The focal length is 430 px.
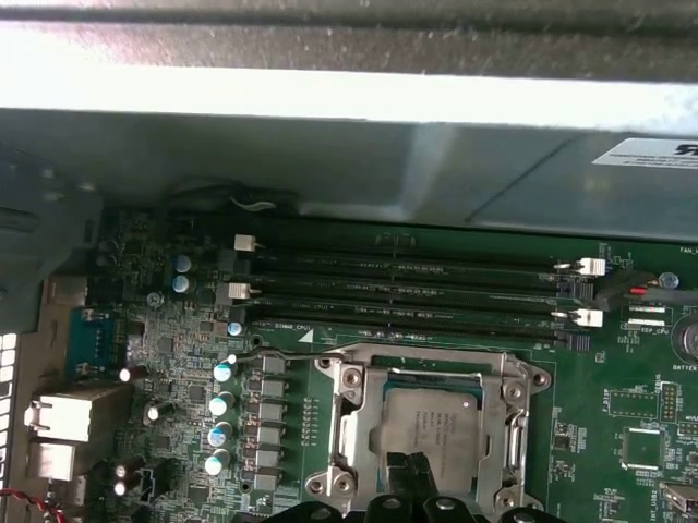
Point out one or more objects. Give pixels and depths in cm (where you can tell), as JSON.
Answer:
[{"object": "silver cpu cover", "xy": [364, 436], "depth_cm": 17.9}, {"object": "thin metal lever rod", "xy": [285, 353]}]

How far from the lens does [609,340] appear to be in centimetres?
18.6

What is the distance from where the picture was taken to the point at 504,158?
9.4cm

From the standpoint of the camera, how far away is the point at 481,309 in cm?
18.8

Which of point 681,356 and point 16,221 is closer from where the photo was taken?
point 16,221

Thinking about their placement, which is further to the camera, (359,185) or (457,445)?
(457,445)

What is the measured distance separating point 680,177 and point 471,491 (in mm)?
144

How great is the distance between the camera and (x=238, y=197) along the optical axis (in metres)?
0.172

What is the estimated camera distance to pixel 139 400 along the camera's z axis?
0.200 meters

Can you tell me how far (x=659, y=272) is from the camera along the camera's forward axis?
0.610ft

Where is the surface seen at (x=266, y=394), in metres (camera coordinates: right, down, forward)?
(-0.036, 0.056, 0.189)

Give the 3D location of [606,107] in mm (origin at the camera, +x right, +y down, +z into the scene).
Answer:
(28, -17, 46)

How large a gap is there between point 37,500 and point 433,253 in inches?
7.65

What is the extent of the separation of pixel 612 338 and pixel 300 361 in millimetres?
137

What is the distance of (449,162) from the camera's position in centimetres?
10.1

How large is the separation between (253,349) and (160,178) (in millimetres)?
85

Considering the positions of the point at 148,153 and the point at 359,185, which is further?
the point at 359,185

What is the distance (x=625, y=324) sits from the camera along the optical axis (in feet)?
0.610
